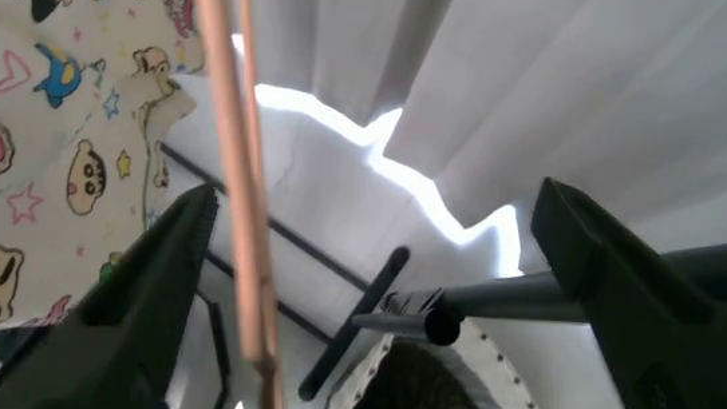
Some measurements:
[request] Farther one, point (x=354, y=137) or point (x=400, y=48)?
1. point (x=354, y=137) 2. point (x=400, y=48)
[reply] 1
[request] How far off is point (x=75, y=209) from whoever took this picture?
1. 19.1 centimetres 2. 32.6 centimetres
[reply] 2
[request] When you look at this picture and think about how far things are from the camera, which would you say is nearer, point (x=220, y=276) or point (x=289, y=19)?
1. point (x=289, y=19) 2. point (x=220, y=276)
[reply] 1
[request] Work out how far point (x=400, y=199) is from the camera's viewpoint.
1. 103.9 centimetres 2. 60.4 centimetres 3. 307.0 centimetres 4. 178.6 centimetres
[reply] 1
